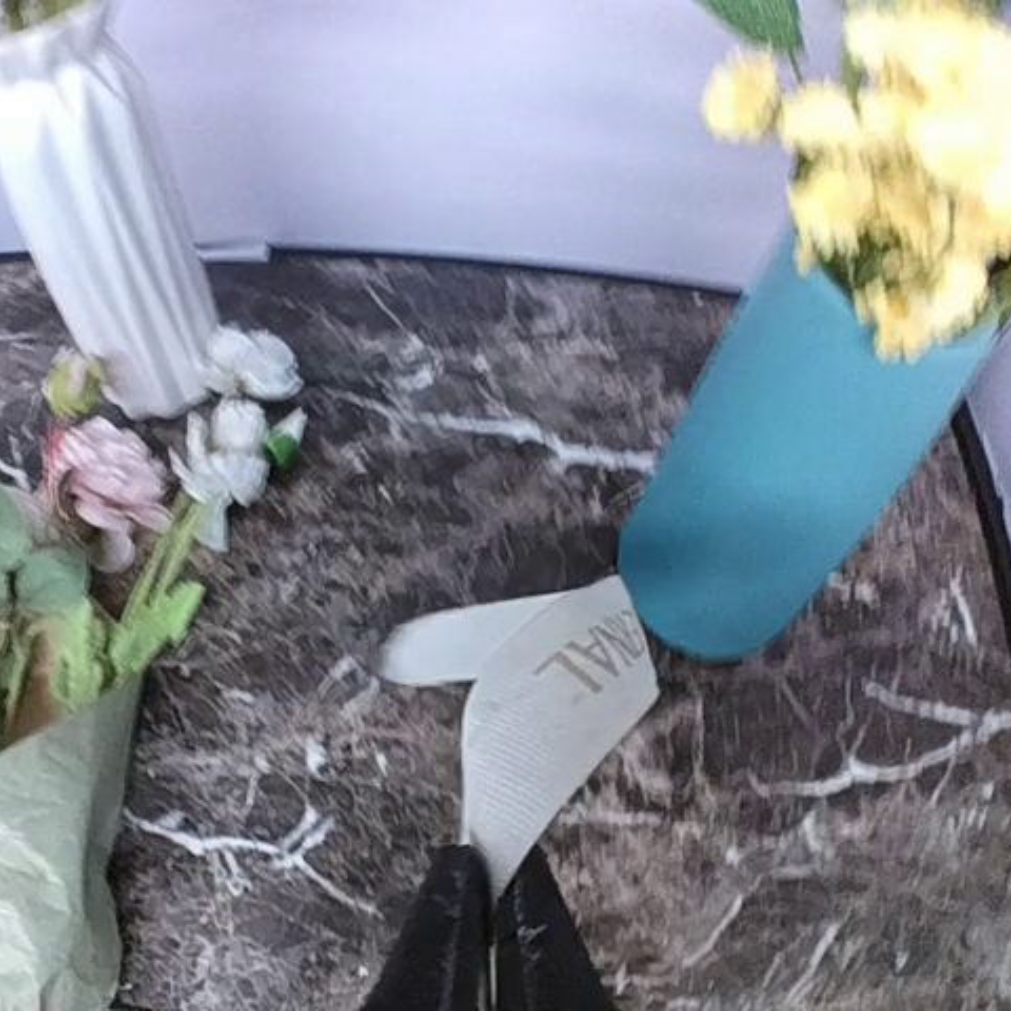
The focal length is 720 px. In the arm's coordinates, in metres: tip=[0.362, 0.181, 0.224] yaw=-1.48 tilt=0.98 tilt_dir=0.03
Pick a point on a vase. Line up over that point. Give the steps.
Vase: pixel (805, 430)
Where the gripper would land: (487, 873)
Gap right in the image ≈ 0.101 m
Gap up in the image ≈ 0.120 m
Image right, in the arm's axes = (cos(yaw), sin(yaw)) = (cos(-1.48), sin(-1.48)) = (0.091, -0.996)
Image up, in the arm's axes = (-sin(yaw), cos(yaw)) = (0.996, 0.091)
Move = gap right · image right + gap up · image up = 0.101 · (0.091, -0.996) + 0.120 · (0.996, 0.091) = (0.129, -0.090) m
New position = tip + move = (0.362, 0.181) + (0.129, -0.090) = (0.491, 0.091) m
Length of the move = √(0.129² + (-0.090)²) = 0.157 m
Lined up to begin with (within 0.02 m)? 0.157 ≥ 0.02, so no
